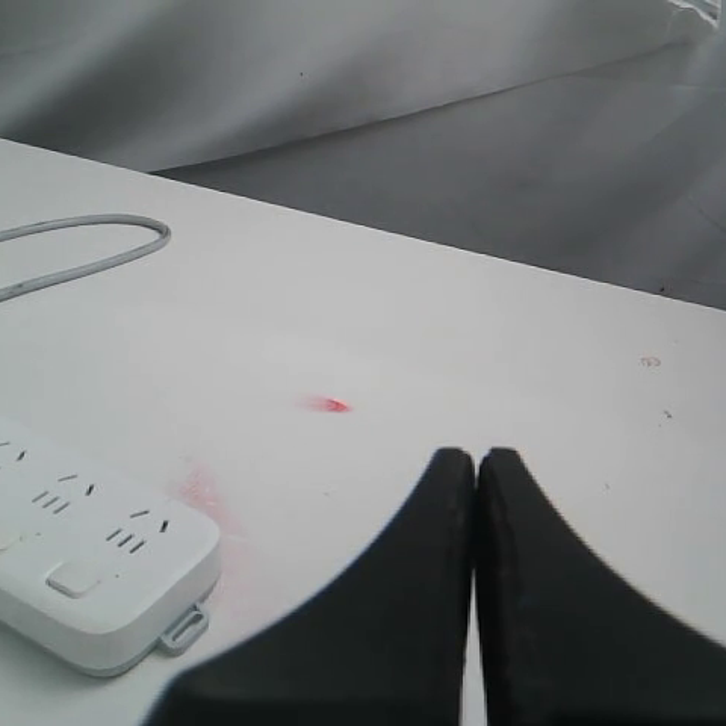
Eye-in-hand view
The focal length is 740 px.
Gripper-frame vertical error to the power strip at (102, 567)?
Down: 10.3 centimetres.
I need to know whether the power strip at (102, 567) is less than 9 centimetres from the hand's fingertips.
No.
